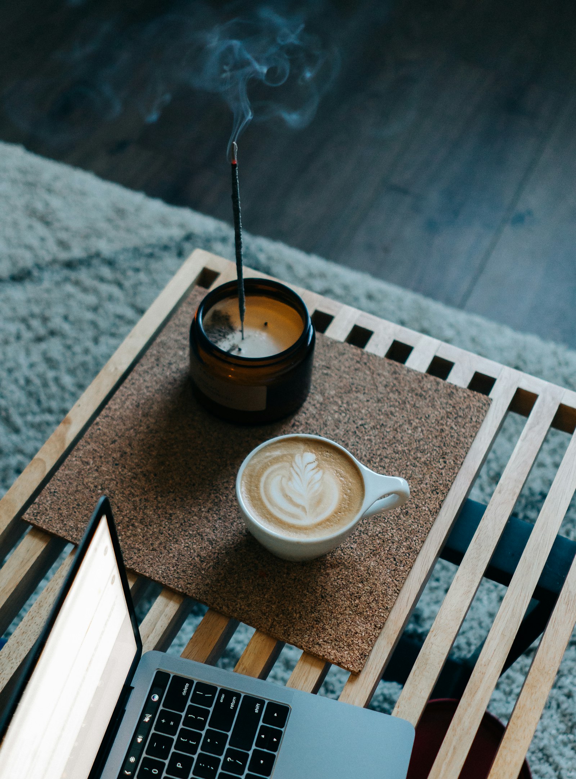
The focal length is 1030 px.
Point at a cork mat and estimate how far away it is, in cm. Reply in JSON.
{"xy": [202, 507], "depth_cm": 87.1}
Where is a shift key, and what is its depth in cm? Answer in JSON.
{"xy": [247, 723], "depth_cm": 76.6}
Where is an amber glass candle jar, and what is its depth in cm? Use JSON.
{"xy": [255, 356], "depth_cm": 88.3}
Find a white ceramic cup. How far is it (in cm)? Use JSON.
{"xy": [324, 544], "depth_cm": 79.3}
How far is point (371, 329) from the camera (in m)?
1.024
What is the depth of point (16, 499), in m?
0.886
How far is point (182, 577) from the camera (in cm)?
83.3
